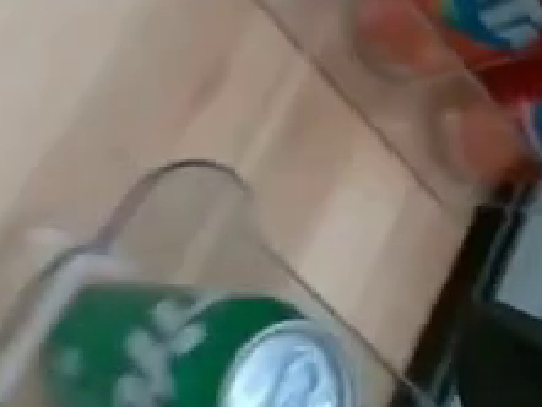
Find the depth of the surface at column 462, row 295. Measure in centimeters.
~49.3 centimeters

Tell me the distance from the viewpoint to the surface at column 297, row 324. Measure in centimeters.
~25.3 centimeters

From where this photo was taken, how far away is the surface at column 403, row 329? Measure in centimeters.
~46.3 centimeters

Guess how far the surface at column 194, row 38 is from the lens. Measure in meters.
~0.389 meters

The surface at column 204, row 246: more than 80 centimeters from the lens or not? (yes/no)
No

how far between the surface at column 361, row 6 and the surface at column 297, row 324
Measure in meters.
~0.249 meters

